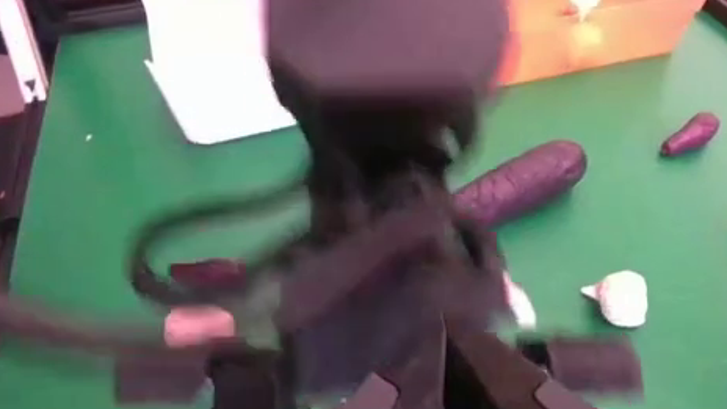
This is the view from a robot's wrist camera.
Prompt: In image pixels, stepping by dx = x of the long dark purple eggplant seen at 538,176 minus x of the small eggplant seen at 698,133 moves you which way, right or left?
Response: Left.

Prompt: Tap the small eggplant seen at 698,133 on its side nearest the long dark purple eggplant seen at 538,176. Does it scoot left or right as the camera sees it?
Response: Right.

